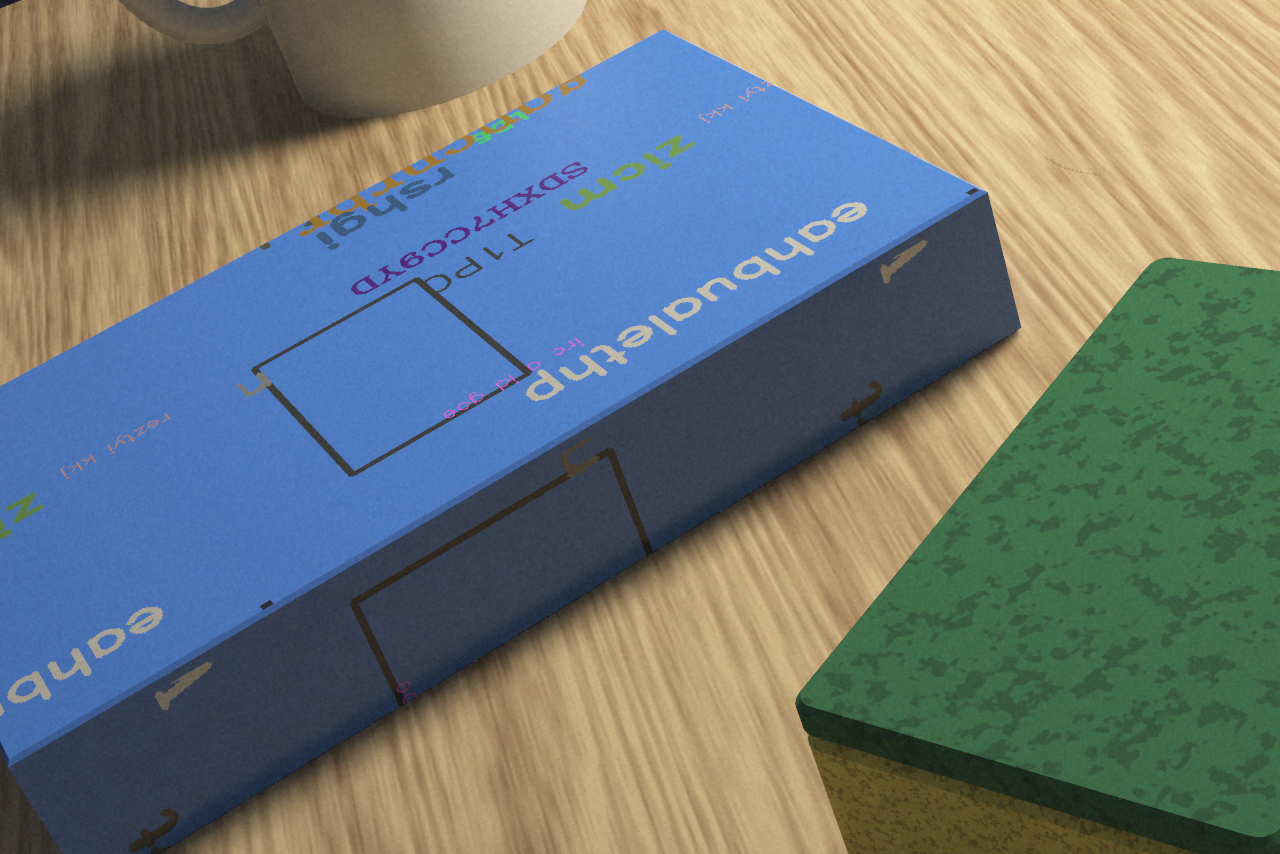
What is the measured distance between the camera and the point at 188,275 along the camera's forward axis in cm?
55.6

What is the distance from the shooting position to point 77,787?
37.0 centimetres

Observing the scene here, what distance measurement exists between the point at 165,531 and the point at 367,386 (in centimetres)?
4.7

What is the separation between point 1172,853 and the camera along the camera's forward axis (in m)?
0.282

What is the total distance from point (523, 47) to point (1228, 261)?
227mm

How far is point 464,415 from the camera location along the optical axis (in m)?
0.405

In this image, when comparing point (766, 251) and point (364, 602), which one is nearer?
point (364, 602)

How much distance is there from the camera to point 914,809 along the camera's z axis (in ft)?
1.018

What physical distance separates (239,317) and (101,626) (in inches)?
3.70

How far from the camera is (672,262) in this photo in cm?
42.6

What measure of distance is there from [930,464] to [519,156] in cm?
12.5

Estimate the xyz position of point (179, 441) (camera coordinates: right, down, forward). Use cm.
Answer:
(-8.7, 0.3, 42.7)

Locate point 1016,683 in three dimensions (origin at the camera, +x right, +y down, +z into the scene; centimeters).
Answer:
(5.0, 3.4, 30.3)

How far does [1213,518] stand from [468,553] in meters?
0.131

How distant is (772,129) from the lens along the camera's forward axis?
0.456 m

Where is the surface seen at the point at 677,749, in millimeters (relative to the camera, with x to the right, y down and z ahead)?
(6, 52, 366)

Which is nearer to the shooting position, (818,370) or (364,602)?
(364,602)

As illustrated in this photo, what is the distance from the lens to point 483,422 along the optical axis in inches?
15.78

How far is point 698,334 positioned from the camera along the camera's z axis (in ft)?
1.321

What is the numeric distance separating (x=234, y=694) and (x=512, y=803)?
51 millimetres
